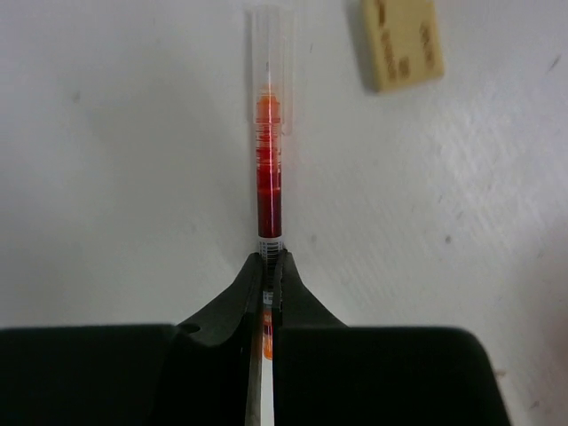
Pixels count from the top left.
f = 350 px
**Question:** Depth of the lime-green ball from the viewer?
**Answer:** I don't see a lime-green ball.

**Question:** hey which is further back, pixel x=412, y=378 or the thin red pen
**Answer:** The more distant is the thin red pen.

